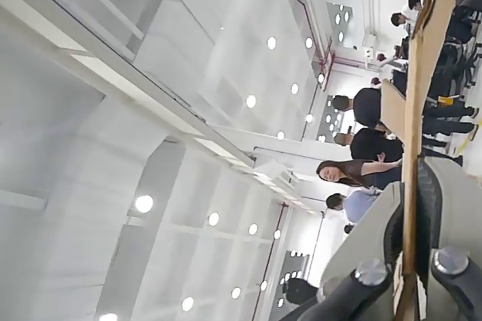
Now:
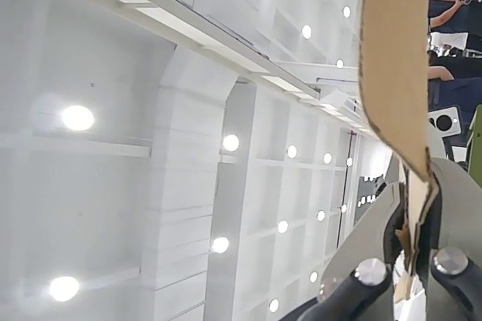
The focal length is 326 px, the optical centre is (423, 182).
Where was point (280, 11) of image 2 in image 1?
[226, 78]
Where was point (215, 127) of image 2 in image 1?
[129, 186]
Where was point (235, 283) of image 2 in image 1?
out of view
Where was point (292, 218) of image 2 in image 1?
[200, 295]
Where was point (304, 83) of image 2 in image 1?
[239, 149]
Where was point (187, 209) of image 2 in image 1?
[73, 276]
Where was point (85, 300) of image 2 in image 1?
out of view
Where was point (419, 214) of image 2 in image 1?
moved
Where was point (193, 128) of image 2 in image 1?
[103, 185]
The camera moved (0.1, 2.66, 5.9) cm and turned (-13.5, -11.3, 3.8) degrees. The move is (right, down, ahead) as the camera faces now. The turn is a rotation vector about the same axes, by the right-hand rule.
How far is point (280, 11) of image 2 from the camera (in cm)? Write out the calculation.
Same point in image 1: (226, 78)
Lens distortion: too large to triangulate
Depth by eye ≈ 450.3 cm
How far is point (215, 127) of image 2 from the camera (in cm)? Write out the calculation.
Same point in image 1: (129, 186)
Lens distortion: too large to triangulate
Depth by eye ≈ 415.9 cm
